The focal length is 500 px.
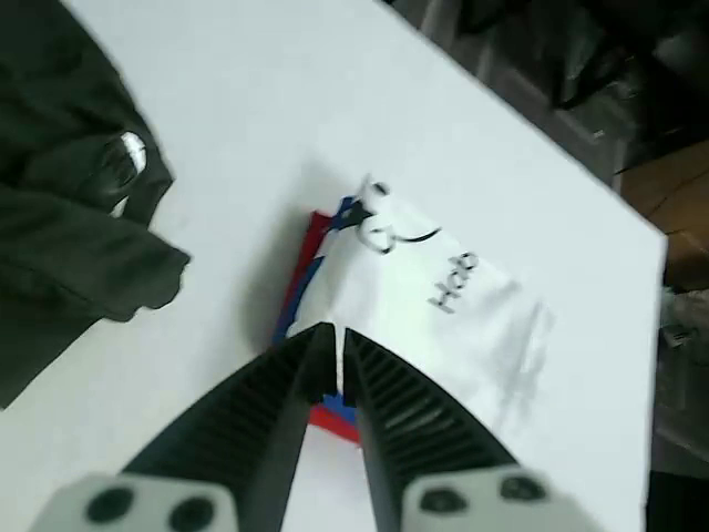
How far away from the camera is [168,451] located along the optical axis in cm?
8.7

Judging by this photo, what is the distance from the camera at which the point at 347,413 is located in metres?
0.305

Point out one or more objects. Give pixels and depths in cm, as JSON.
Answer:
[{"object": "folded white shirt", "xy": [443, 310], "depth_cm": 33.4}]

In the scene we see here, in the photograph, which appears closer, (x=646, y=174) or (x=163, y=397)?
(x=163, y=397)

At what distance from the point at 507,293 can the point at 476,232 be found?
0.334 ft

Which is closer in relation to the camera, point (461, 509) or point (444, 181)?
point (461, 509)

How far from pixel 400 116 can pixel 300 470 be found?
294 mm

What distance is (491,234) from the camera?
0.457 metres

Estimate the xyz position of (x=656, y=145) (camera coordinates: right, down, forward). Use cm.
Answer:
(116.4, -48.2, 200.0)

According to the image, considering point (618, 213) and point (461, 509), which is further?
point (618, 213)

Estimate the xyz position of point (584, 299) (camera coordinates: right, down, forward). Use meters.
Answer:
(0.220, 0.033, 0.502)

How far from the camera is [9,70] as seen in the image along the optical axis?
289mm

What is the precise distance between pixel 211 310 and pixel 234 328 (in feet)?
0.060

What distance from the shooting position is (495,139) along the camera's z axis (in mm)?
493

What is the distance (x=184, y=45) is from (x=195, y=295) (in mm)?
177

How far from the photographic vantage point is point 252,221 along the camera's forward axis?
1.123 feet

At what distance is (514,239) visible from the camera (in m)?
0.471

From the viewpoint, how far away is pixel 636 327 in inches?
21.10
